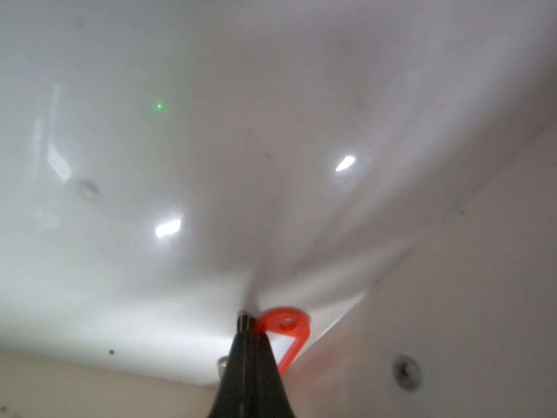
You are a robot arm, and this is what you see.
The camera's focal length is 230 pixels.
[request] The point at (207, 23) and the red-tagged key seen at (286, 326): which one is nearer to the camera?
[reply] The point at (207, 23).
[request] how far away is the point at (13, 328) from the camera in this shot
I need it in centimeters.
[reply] ~8.3 cm.
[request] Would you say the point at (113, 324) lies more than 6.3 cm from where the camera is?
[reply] Yes.
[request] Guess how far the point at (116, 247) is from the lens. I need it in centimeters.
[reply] ~6.6 cm.
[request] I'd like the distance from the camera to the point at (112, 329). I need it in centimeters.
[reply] ~9.1 cm.
